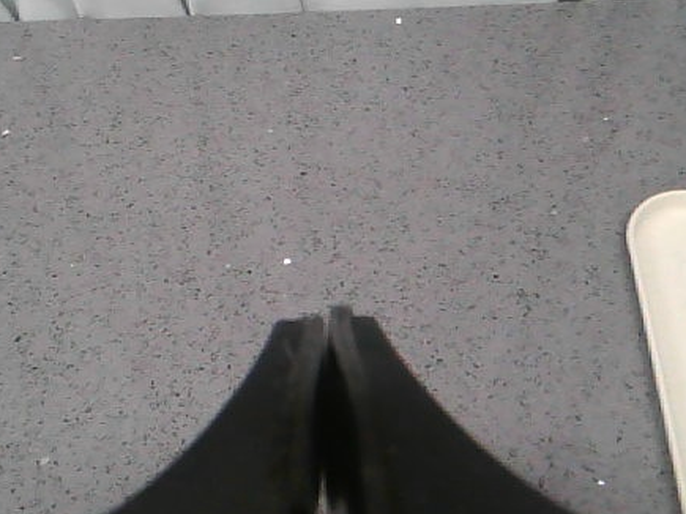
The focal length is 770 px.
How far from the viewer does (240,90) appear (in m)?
0.538

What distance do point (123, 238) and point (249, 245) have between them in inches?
3.15

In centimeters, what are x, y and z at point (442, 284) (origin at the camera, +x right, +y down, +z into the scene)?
(5.7, 1.5, 44.5)

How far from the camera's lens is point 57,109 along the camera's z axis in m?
0.541

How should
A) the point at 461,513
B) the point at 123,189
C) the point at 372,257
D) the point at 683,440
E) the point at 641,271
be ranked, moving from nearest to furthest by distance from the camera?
the point at 461,513 < the point at 683,440 < the point at 641,271 < the point at 372,257 < the point at 123,189

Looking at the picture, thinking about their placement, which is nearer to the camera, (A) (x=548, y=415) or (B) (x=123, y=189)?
(A) (x=548, y=415)

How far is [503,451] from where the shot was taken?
392 millimetres

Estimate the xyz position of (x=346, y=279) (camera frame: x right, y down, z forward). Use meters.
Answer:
(0.002, 0.013, 0.451)

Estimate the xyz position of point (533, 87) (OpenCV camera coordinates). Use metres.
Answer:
(0.129, -0.115, 0.521)

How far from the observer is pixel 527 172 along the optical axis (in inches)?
19.01

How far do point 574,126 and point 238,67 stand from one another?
0.238 m

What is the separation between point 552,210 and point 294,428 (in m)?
0.404

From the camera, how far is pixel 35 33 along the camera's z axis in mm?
587

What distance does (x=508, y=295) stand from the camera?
1.437 ft

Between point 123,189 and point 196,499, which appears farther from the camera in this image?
point 123,189

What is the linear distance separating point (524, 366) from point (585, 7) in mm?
293

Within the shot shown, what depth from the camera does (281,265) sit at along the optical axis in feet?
1.504

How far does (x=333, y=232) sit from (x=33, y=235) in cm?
18.8

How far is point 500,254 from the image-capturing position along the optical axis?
0.452 meters

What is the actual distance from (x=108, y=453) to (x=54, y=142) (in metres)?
0.228

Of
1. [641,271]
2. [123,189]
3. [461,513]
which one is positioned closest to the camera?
[461,513]

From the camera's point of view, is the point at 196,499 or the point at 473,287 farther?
the point at 473,287

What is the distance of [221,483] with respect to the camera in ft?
0.246
